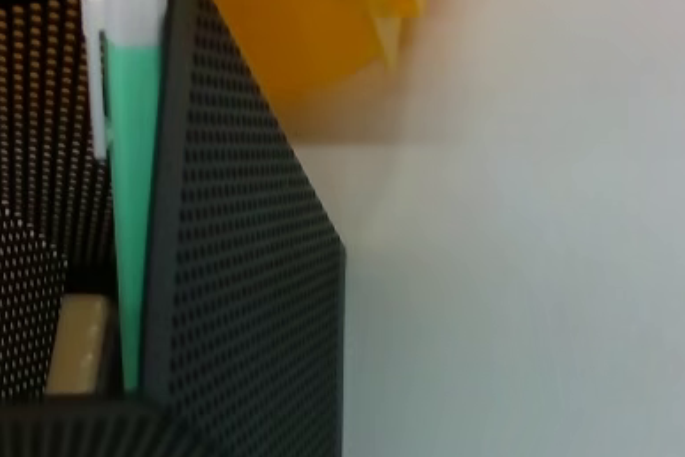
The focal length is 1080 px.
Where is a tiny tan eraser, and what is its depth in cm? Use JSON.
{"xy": [84, 316], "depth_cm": 24.2}
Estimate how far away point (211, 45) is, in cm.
17.0
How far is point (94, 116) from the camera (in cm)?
17.0
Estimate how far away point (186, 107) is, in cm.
15.8
